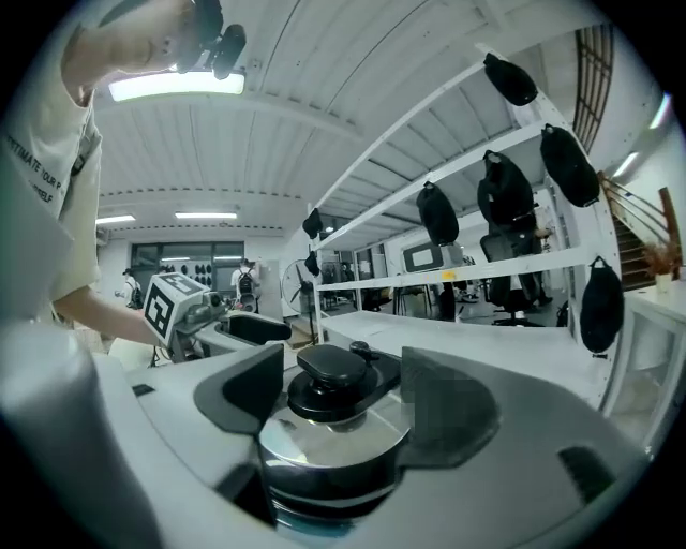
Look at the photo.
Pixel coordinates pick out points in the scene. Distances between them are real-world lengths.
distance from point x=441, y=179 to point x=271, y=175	8.8 feet
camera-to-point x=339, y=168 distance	7.5 feet
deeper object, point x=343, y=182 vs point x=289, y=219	Point x=289, y=219
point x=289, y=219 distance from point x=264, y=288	6.5 feet
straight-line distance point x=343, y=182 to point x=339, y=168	4.4 feet
